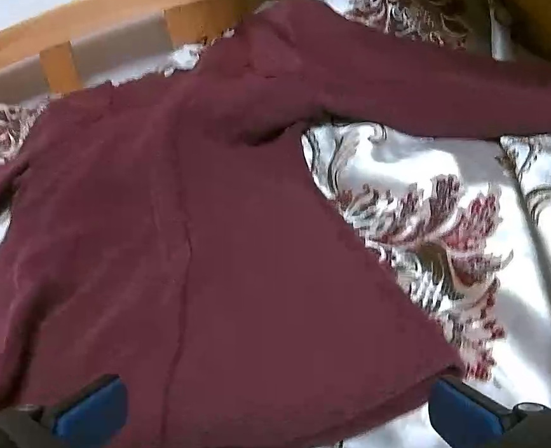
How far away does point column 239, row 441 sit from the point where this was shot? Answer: Estimated at 20.5cm.
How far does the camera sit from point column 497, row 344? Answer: It's about 21.3cm away.
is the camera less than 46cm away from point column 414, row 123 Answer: yes
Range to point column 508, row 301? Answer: I'd estimate 22.1cm.
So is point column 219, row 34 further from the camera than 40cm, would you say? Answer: yes
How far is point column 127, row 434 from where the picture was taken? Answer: It's roughly 21.9cm from the lens.
